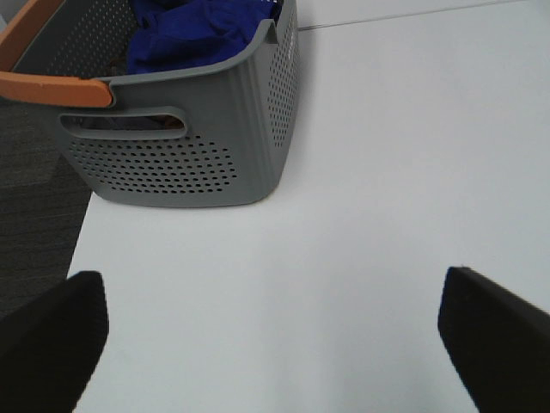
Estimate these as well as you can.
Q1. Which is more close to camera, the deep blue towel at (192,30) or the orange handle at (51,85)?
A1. the orange handle

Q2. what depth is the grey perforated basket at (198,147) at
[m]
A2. 0.401 m

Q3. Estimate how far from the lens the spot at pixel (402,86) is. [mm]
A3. 577 mm

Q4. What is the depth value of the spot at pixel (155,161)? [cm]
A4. 42.3 cm

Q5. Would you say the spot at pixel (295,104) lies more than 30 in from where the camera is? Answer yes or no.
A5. no

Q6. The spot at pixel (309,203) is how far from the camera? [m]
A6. 0.473 m

